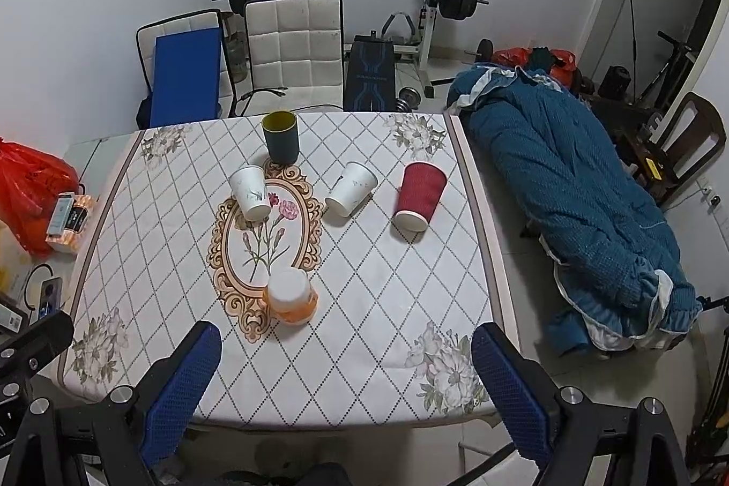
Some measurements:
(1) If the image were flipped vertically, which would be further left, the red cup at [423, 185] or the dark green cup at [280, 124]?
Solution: the dark green cup
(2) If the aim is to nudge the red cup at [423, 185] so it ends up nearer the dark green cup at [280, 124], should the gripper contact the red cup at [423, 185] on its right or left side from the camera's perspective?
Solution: right
